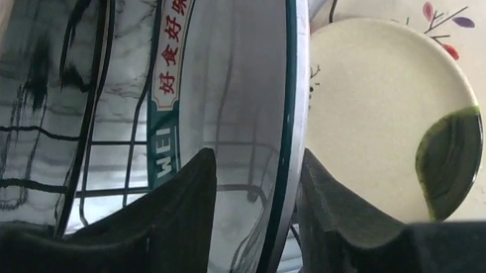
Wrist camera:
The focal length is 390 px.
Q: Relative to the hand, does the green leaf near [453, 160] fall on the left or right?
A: Right.
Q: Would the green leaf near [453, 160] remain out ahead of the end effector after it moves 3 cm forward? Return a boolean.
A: True
